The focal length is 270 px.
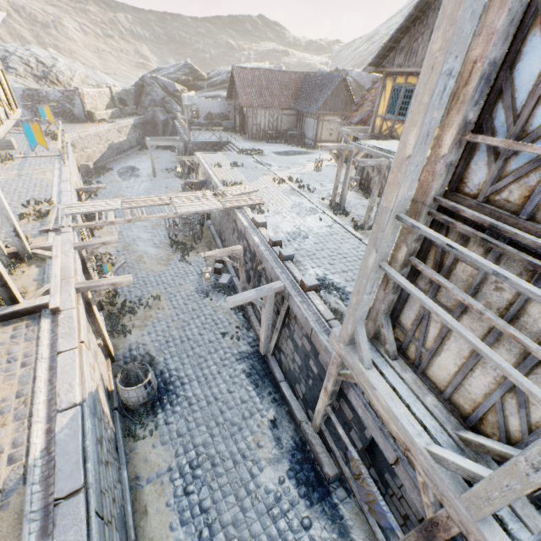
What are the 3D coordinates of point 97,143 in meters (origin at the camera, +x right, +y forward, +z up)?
(-17.38, 27.20, 12.79)

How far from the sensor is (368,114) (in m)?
19.5

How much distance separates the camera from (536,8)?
108 inches

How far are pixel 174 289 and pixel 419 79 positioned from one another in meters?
12.1

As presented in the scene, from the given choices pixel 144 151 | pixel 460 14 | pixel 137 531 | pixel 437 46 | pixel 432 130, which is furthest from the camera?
pixel 144 151

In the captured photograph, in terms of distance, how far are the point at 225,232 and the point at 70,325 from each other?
31.8 feet

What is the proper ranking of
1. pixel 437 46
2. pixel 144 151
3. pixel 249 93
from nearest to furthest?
pixel 437 46 < pixel 249 93 < pixel 144 151

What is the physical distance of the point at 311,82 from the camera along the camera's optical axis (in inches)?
1048

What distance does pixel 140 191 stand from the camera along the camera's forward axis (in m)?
23.0

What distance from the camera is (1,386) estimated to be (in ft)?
17.3

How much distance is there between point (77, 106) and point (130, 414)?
34455 mm

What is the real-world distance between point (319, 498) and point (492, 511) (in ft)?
14.5

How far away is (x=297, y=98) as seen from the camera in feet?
89.7

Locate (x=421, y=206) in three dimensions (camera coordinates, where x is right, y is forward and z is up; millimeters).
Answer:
(2187, 3920, 925)

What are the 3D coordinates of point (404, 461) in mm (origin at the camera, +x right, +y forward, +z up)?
(2273, 4590, -3234)

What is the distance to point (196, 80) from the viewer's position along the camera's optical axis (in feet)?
139

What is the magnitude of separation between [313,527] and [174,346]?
22.6 feet

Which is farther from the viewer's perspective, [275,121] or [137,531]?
[275,121]

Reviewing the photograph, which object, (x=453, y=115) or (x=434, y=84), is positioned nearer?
(x=434, y=84)

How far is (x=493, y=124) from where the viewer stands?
326 cm

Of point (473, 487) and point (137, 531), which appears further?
point (137, 531)

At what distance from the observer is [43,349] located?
5.93 metres

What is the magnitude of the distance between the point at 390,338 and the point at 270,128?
27.7 meters
